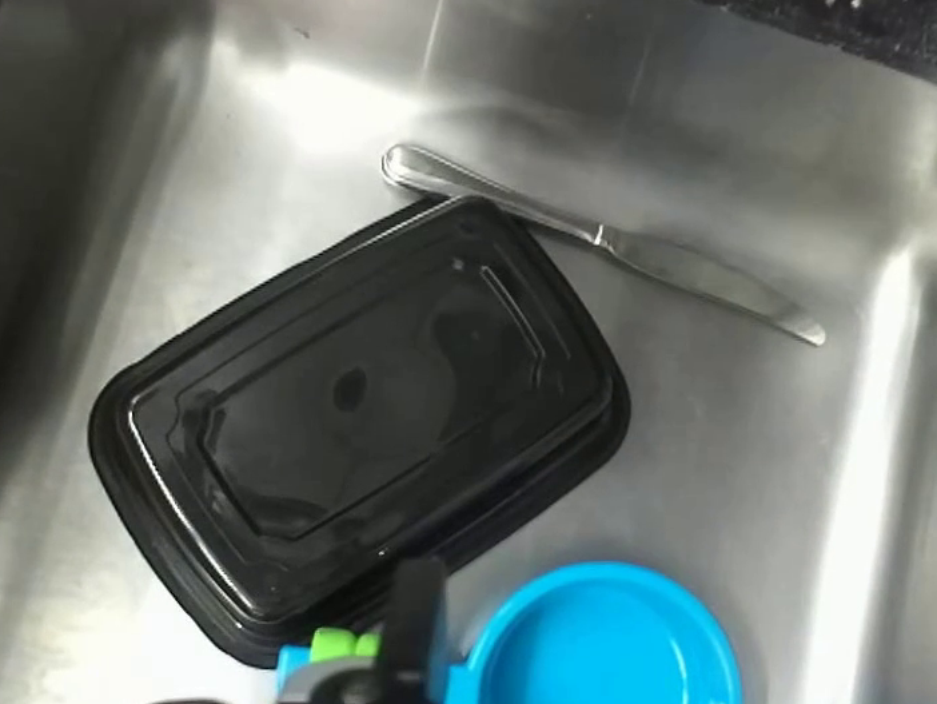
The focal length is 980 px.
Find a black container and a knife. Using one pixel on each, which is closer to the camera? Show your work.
Black container: at (363, 422), depth: about 38.3 cm
Knife: at (603, 239), depth: about 45.7 cm
Compare the depths: 38.3 < 45.7
Answer: black container
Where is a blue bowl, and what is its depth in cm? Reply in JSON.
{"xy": [603, 683], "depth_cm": 43.9}
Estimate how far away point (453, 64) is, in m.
0.44
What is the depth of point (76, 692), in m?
0.40
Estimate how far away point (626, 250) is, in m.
0.46
